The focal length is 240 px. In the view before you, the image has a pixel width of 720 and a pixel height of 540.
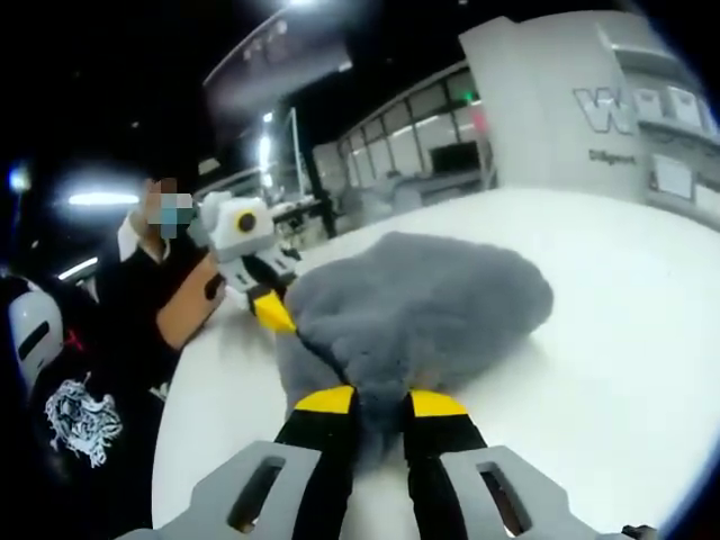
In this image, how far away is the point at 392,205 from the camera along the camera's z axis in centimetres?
236.3

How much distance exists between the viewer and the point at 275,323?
199 millimetres

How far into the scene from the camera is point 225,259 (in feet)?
0.788

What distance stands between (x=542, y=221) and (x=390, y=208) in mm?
2090

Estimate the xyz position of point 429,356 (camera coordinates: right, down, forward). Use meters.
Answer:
(0.029, 0.041, 0.124)

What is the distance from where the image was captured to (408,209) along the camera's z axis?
2.238m

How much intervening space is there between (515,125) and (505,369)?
2736 mm

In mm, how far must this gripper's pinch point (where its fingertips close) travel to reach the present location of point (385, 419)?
31

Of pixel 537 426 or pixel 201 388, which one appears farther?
pixel 201 388

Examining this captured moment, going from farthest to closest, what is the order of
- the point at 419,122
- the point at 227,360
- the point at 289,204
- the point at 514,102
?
1. the point at 419,122
2. the point at 514,102
3. the point at 289,204
4. the point at 227,360

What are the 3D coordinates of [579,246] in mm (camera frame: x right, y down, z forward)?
(323, -54, 271)

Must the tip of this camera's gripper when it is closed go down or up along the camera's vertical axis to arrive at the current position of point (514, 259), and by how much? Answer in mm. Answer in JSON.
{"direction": "up", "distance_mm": 70}

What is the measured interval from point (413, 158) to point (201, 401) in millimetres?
4714

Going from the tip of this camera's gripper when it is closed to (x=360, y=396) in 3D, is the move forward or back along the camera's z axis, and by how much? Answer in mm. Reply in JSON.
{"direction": "back", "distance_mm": 24}

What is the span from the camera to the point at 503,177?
220.6cm

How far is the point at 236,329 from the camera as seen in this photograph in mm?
305

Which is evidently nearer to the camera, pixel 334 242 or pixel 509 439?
pixel 509 439

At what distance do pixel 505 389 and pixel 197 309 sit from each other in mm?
397

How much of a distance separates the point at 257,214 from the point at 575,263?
40.8cm

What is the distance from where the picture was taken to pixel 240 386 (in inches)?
7.57

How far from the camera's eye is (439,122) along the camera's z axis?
324.8cm

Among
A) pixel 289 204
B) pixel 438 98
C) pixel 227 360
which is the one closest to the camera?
pixel 227 360

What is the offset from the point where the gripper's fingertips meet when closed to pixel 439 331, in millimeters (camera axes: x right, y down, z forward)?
(25, -27, 3)

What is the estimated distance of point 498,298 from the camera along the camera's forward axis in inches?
5.28

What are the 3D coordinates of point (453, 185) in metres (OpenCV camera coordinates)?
(0.806, -0.989, 2.222)

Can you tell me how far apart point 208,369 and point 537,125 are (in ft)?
9.394

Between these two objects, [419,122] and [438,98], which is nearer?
[438,98]
